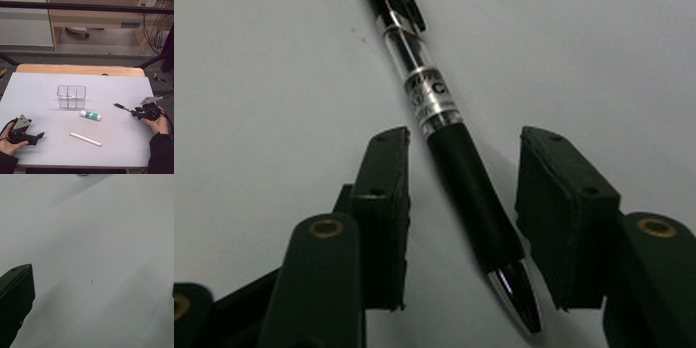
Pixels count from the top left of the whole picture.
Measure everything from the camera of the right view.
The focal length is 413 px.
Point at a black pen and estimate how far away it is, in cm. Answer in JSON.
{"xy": [445, 125], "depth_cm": 11.5}
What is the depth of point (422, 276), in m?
0.10
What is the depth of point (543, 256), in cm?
8.1
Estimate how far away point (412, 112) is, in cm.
12.5
